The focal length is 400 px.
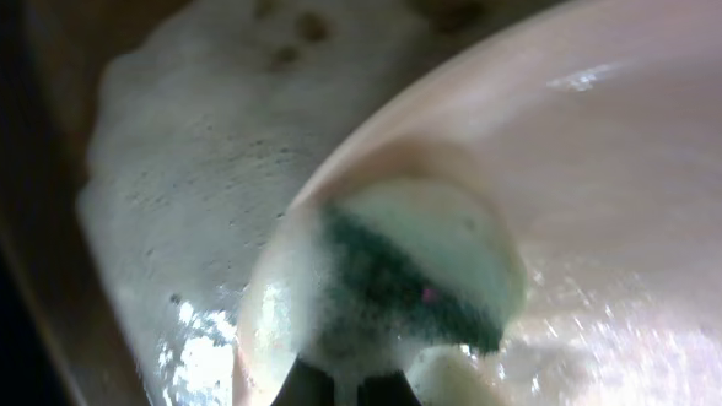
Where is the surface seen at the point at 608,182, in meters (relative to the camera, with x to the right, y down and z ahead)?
(0.051, -0.004, 0.083)

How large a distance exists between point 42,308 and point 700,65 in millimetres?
171

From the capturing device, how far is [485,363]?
9.8 cm

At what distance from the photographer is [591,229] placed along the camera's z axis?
0.087 meters

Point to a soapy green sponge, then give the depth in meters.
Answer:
(389,281), 0.087 meters

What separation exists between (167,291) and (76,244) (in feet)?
0.093

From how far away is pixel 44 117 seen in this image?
9.5 centimetres

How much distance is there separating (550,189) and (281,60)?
6.3 centimetres

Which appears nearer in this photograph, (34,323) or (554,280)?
(554,280)

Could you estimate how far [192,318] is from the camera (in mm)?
107

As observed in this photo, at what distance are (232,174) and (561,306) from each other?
8.2cm

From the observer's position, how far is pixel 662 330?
0.295 feet

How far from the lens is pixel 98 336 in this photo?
114 mm

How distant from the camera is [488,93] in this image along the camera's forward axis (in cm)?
7.9

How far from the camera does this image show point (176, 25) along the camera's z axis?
0.274ft

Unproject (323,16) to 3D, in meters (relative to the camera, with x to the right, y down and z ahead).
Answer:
(-0.008, -0.037, 0.079)

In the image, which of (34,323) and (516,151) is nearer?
(516,151)
